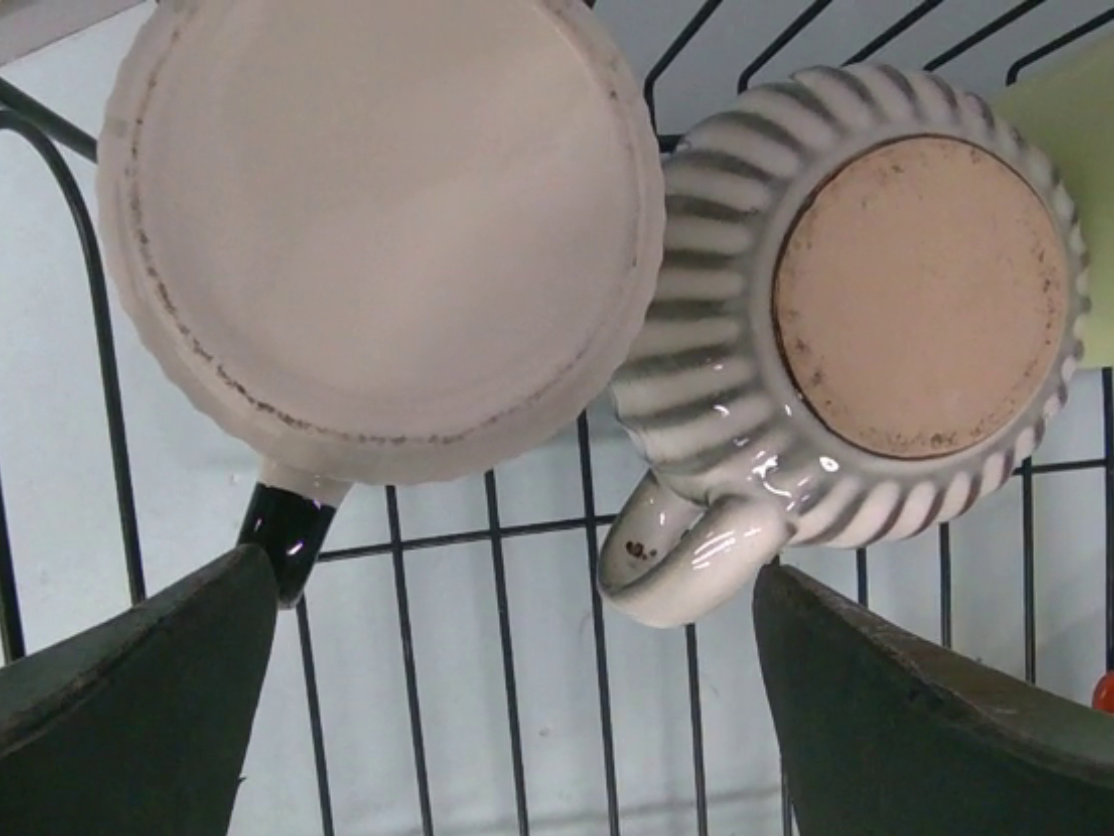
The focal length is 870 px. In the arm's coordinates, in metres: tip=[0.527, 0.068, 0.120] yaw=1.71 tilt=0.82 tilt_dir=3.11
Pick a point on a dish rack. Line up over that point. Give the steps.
Dish rack: at (996, 39)
Going straight down, the gripper lands at: (450, 522)
Error right in the image ~ 0.165 m
Error up in the image ~ 0.142 m
Image right, in the arm's axes = (cos(yaw), sin(yaw)) = (cos(1.71), sin(1.71)) = (-0.139, 0.990)
Image up, in the arm's axes = (-sin(yaw), cos(yaw)) = (-0.990, -0.139)
Move = error right * image right + error up * image up = 0.165 * (-0.139, 0.990) + 0.142 * (-0.990, -0.139) = (-0.164, 0.144) m
Target = tip + move = (0.527, 0.068) + (-0.164, 0.144) = (0.363, 0.212) m
Distance to move = sqrt((-0.164)**2 + 0.144**2) = 0.218 m
Lined up before the move (within 0.02 m)? 0.218 >= 0.02, so no
